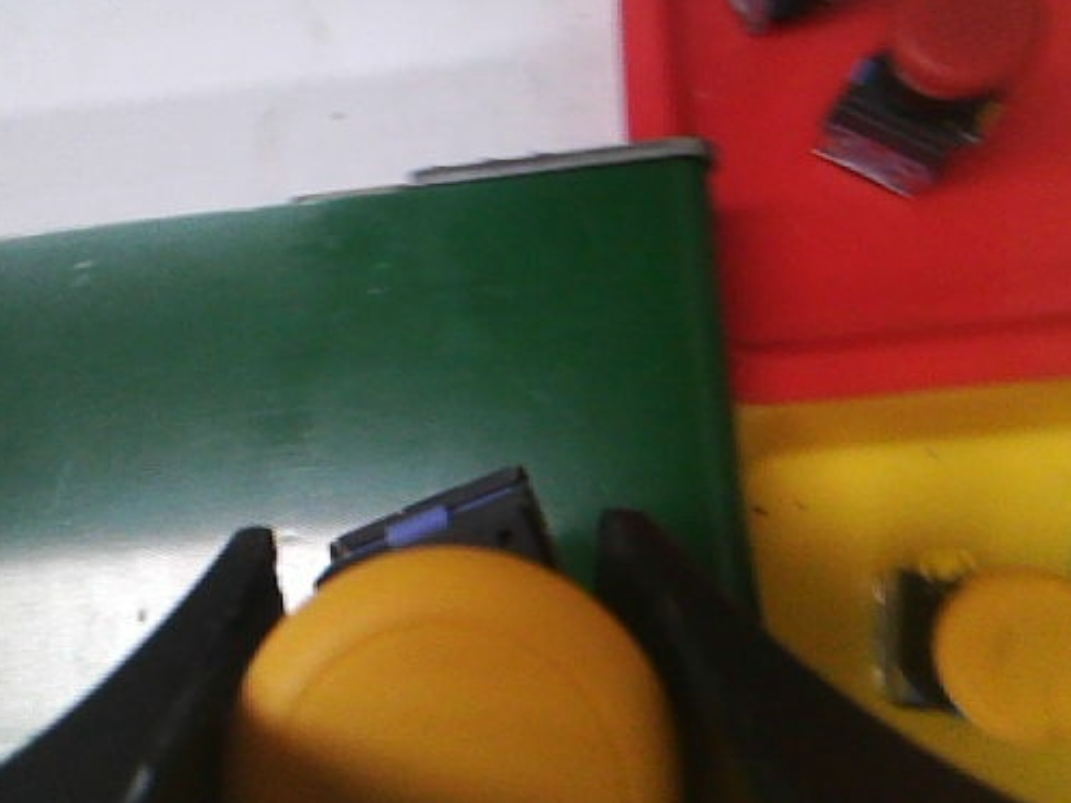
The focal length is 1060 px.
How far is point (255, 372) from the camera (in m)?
0.27
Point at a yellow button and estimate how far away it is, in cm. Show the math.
Position in the image: (456, 706)
Opposite edges: (240, 702), (668, 702)
Apparent size = 668 - 240 = 428 px
Actual size ≈ 3.3 cm
Depth = focal length · actual size / apparent size = 1060 · 3.3 / 428 = 8.2 cm
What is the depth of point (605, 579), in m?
0.10
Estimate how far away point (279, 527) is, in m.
0.26
